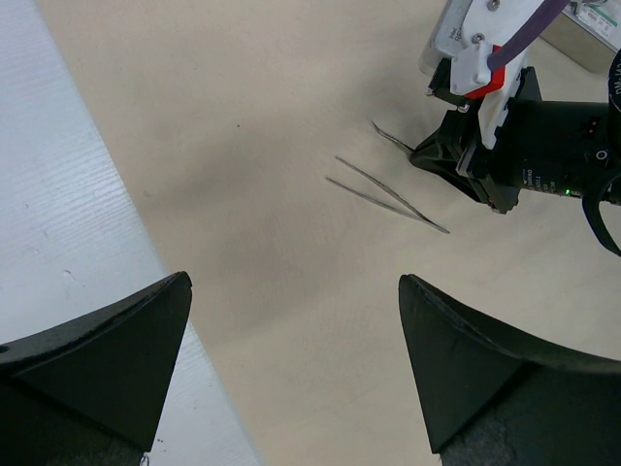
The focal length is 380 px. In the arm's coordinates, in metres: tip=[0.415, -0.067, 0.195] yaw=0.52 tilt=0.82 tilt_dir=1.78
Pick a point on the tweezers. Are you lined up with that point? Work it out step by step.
Tweezers: at (414, 214)
Where the gripper would land if it went straight down: (239, 234)
Error right in the picture ≈ 0.167 m
Error up in the picture ≈ 0.014 m
Picture right, in the arm's axes = (cos(yaw), sin(yaw)) = (cos(0.52), sin(0.52)) = (0.868, 0.497)
Picture up, in the arm's axes = (-sin(yaw), cos(yaw)) = (-0.497, 0.868)
Move = error right × picture right + error up × picture up = 0.167 × (0.868, 0.497) + 0.014 × (-0.497, 0.868) = (0.138, 0.095) m
Target = tip + move = (0.415, -0.067) + (0.138, 0.095) = (0.553, 0.028) m
Distance to move = √(0.138² + 0.095²) = 0.168 m
Lined up (within 0.02 m)? 0.168 ≥ 0.02, so no
